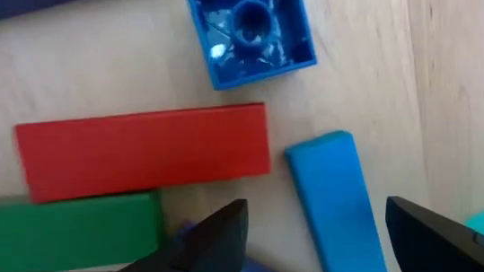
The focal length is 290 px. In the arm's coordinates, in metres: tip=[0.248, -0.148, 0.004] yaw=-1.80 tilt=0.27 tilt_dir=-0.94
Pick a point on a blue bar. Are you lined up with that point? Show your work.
Blue bar: pixel (343, 222)
Spot straight below the gripper: (314, 209)
Offset right in the picture: about 0.010 m
Offset up in the picture: about -0.005 m
Picture right, in the arm's axes = (cos(yaw), sin(yaw)) = (cos(-1.80), sin(-1.80)) = (-0.227, -0.974)
Picture up, in the arm's axes = (-sin(yaw), cos(yaw)) = (0.974, -0.227)
Move = offset right * picture right + offset up * picture up = 0.010 * (-0.227, -0.974) + (-0.005) * (0.974, -0.227) = (-0.007, -0.009) m
Target = tip + move = (0.248, -0.148) + (-0.007, -0.009) = (0.241, -0.157) m
Distance to move = sqrt((-0.007)^2 + (-0.009)^2) = 0.011 m
Lined up (within 0.02 m)? 0.011 < 0.02, so yes
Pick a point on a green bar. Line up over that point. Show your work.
Green bar: pixel (78, 231)
Spot straight below the gripper: (314, 209)
Offset right in the picture: about -0.080 m
Offset up in the picture: about -0.002 m
Picture right, in the arm's axes = (cos(yaw), sin(yaw)) = (cos(-1.80), sin(-1.80)) = (-0.227, -0.974)
Picture up, in the arm's axes = (-sin(yaw), cos(yaw)) = (0.974, -0.227)
Move = offset right * picture right + offset up * picture up = -0.080 * (-0.227, -0.974) + (-0.002) * (0.974, -0.227) = (0.016, 0.078) m
Target = tip + move = (0.248, -0.148) + (0.016, 0.078) = (0.264, -0.070) m
Distance to move = sqrt(0.016^2 + 0.078^2) = 0.080 m
Already lined up (within 0.02 m)? 0.080 >= 0.02, so no
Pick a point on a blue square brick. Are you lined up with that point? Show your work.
Blue square brick: pixel (251, 38)
Spot straight below the gripper: (314, 209)
Offset right in the picture: about -0.023 m
Offset up in the picture: about 0.057 m
Picture right, in the arm's axes = (cos(yaw), sin(yaw)) = (cos(-1.80), sin(-1.80)) = (-0.227, -0.974)
Picture up, in the arm's axes = (-sin(yaw), cos(yaw)) = (0.974, -0.227)
Move = offset right * picture right + offset up * picture up = -0.023 * (-0.227, -0.974) + 0.057 * (0.974, -0.227) = (0.061, 0.009) m
Target = tip + move = (0.248, -0.148) + (0.061, 0.009) = (0.309, -0.139) m
Distance to move = sqrt(0.061^2 + 0.009^2) = 0.062 m
Lined up (within 0.02 m)? 0.062 >= 0.02, so no
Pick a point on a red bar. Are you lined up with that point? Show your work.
Red bar: pixel (141, 163)
Spot straight below the gripper: (314, 209)
Offset right in the picture: about -0.059 m
Offset up in the picture: about 0.019 m
Picture right, in the arm's axes = (cos(yaw), sin(yaw)) = (cos(-1.80), sin(-1.80)) = (-0.227, -0.974)
Picture up, in the arm's axes = (-sin(yaw), cos(yaw)) = (0.974, -0.227)
Move = offset right * picture right + offset up * picture up = -0.059 * (-0.227, -0.974) + 0.019 * (0.974, -0.227) = (0.032, 0.053) m
Target = tip + move = (0.248, -0.148) + (0.032, 0.053) = (0.280, -0.095) m
Distance to move = sqrt(0.032^2 + 0.053^2) = 0.062 m
Lined up (within 0.02 m)? 0.062 >= 0.02, so no
